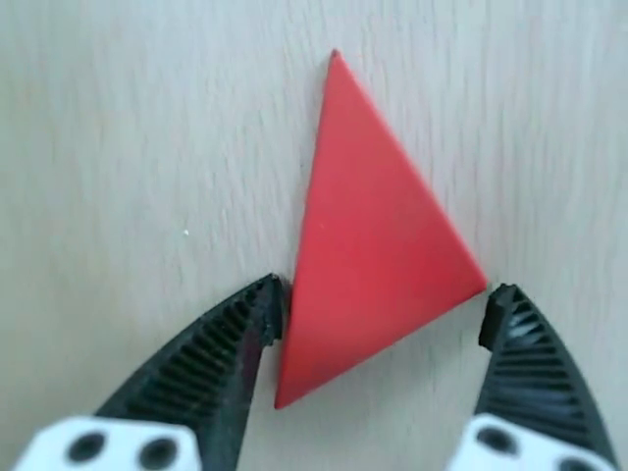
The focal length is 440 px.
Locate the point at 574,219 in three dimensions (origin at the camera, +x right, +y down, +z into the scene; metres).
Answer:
(0.070, -0.003, 0.118)

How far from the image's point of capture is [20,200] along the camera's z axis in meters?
0.11

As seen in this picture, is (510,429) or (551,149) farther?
(551,149)

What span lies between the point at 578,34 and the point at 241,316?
103 mm

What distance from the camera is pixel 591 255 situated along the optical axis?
0.12 metres

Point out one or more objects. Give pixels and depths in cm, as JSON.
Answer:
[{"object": "flat red triangle", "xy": [378, 246], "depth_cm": 11.4}]

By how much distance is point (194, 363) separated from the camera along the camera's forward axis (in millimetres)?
94

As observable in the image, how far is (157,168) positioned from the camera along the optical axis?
0.11 metres

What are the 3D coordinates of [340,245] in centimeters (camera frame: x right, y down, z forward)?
(0.8, 0.4, 11.3)

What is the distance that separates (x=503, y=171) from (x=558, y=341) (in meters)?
0.04

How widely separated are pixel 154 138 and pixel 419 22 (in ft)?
0.22

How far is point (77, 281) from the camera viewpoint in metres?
0.12

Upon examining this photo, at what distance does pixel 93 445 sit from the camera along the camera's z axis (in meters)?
0.07

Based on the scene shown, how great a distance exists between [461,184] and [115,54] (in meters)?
0.09

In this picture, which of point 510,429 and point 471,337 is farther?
point 471,337

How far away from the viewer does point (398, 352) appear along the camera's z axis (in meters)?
0.13

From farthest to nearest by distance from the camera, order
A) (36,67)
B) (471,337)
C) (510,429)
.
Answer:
(471,337)
(36,67)
(510,429)

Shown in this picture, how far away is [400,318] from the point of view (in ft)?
0.40
